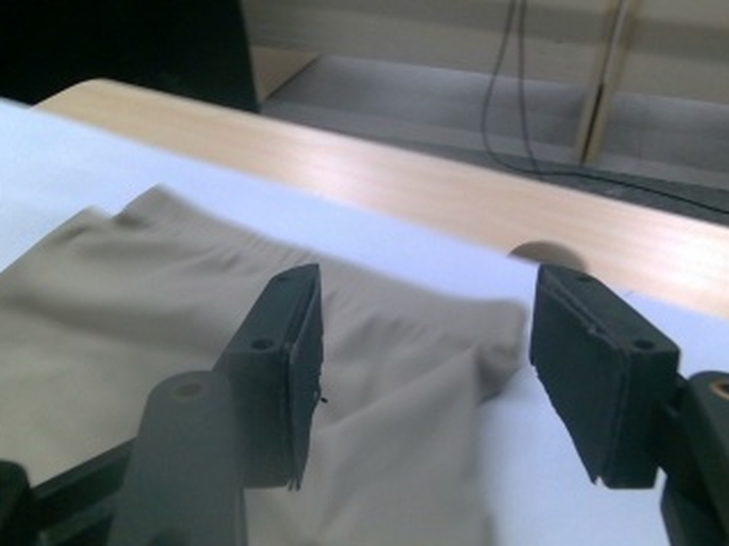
If you measured from the camera, how much farther would the point at [502, 94] be than the point at [87, 394] (feet)? No need to be exact. Answer in JSON.

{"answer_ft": 5}

Is it the case that the point at [634, 196] is closer to the camera than the point at [333, 76]? Answer in JSON.

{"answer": true}

Which is farther out, the point at [522, 23] or the point at [513, 387]? Answer in JSON.

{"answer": "point at [522, 23]"}

